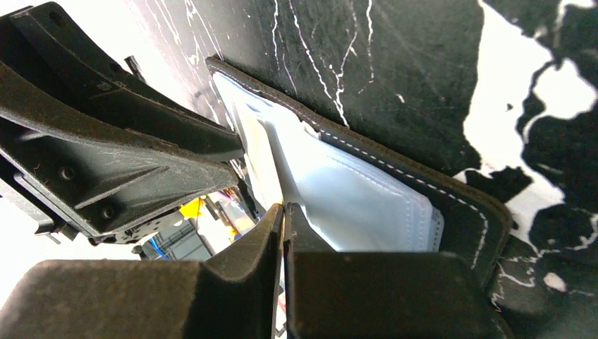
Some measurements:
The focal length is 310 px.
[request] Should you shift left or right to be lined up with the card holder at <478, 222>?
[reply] Right
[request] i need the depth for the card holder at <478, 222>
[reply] Approx. 6.9 centimetres
